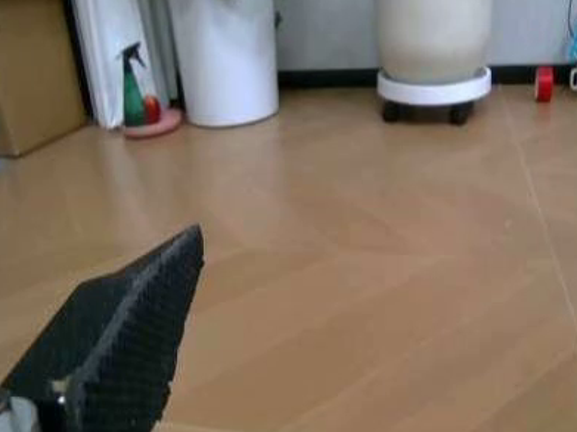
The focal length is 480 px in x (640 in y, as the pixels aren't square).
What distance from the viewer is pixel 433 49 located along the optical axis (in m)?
1.44

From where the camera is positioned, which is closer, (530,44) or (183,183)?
(183,183)

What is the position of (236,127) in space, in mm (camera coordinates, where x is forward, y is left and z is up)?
(1759, 176, 236)

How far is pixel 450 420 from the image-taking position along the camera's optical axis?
575 mm

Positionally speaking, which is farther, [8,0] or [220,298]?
[8,0]

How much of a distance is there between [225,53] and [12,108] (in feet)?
2.26

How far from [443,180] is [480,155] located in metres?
0.19

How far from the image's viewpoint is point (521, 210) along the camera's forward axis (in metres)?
0.99

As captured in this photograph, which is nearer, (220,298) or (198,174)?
(220,298)

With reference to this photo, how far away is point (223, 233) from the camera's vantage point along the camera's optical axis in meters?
1.07

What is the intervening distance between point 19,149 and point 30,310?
37.33 inches

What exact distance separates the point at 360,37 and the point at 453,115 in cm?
65.7

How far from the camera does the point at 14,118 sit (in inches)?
66.69

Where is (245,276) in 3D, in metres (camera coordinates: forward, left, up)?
(0.922, 0.077, -0.086)

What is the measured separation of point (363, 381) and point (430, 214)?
46.3 cm

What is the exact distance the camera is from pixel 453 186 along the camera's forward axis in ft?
3.71

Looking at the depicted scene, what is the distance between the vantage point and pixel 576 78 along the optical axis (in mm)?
1639

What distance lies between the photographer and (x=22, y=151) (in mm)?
1733

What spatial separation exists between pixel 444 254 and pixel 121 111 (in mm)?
1379

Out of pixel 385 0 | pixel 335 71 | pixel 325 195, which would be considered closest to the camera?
pixel 325 195

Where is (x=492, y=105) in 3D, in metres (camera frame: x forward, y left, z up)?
(1.637, -0.731, 0.299)

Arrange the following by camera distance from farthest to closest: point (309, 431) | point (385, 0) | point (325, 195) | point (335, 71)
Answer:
point (335, 71), point (385, 0), point (325, 195), point (309, 431)

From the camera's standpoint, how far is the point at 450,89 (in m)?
1.45
